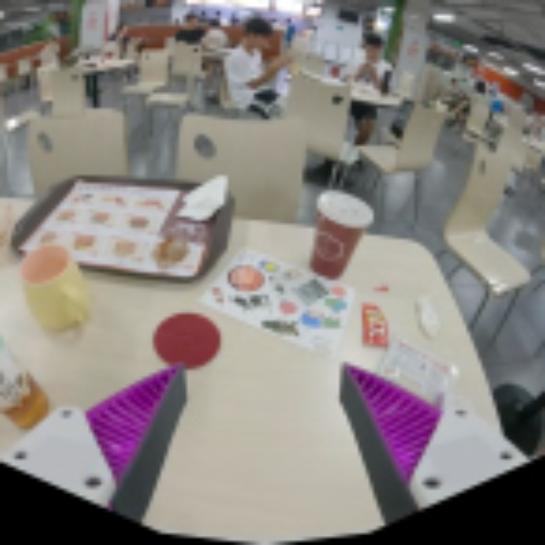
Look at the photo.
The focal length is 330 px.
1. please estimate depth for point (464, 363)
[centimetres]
around 43.5 centimetres
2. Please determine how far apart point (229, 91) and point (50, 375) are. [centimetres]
around 250.4 centimetres
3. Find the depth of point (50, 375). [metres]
around 0.332 metres
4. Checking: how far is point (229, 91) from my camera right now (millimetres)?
around 2287 millimetres
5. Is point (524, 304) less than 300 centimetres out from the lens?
yep
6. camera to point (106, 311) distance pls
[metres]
around 0.428 metres
